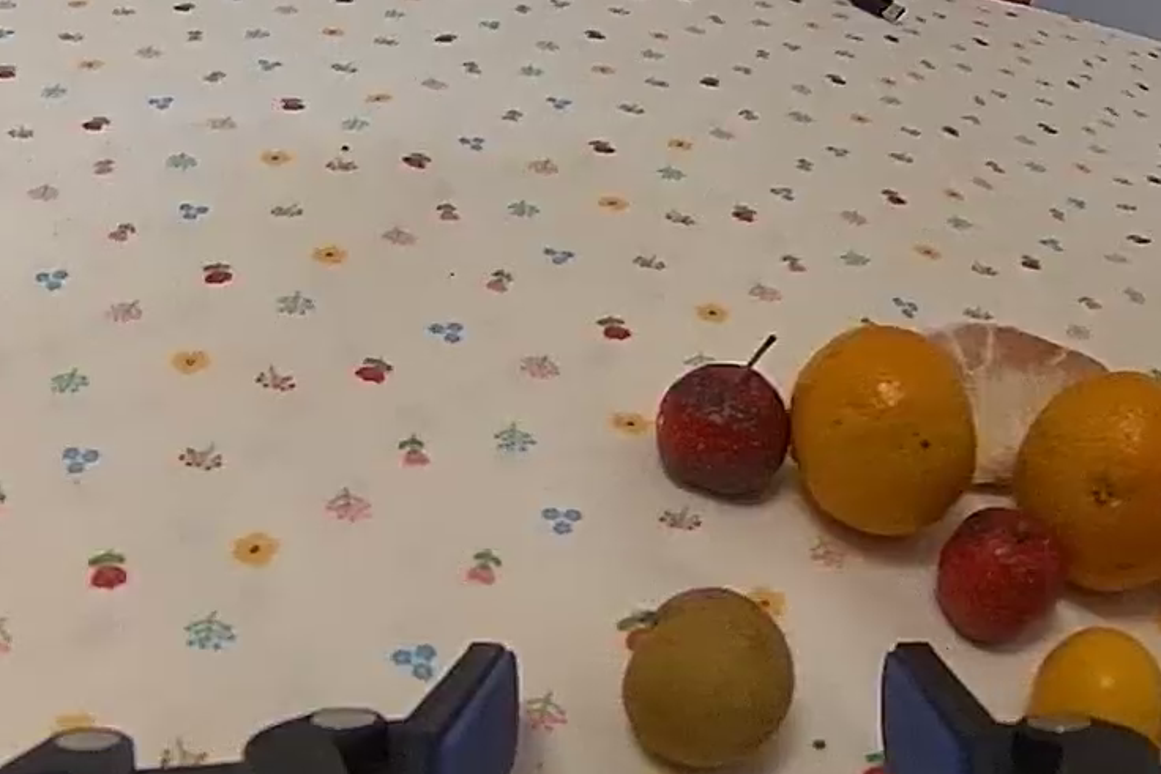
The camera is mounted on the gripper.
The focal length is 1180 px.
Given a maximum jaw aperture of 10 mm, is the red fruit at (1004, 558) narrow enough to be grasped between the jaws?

No

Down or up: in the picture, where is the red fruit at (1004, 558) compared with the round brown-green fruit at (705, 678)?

Up

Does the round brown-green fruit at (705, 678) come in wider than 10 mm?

Yes

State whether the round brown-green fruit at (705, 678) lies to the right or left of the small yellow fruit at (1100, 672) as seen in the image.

Left

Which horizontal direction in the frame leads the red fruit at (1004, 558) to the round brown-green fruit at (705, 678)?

Left

